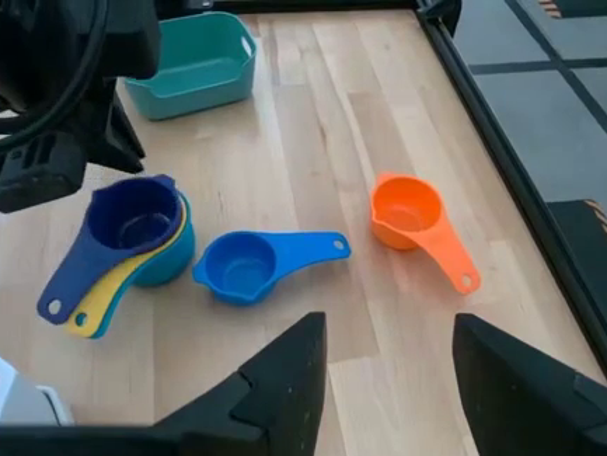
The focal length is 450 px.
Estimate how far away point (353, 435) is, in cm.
35.3
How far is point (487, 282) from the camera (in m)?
0.442
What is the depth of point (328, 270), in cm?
43.3
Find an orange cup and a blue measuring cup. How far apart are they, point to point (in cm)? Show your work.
Orange cup: pixel (410, 219), depth ≈ 46.4 cm
Blue measuring cup: pixel (132, 216), depth ≈ 40.6 cm
Offset across the image ≈ 25.9 cm
Depth offset = 46.4 - 40.6 = 5.8 cm
Distance = √(offset across the image² + depth offset²) = √(25.9² + 5.8²) = 26.5 cm
